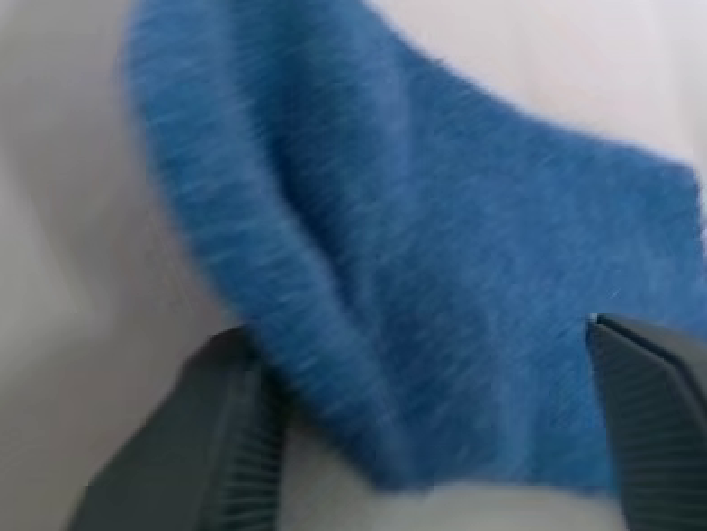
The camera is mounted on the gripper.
Input: the depth at the spot at pixel column 481, row 206 in cm?
Output: 13.1
Input: Can you tell how far the spot at pixel column 195, row 11 is from the camera in cm?
Output: 9.2
Input: Checking: how far is the spot at pixel column 258, row 290 from my camera right now in cm?
Output: 8.3
Input: Let me know the depth of the spot at pixel column 279, row 249. (in cm)
Output: 8.4
Input: How far is the spot at pixel column 258, row 290 from the spot at pixel column 279, row 249 in cm?
Output: 0.6
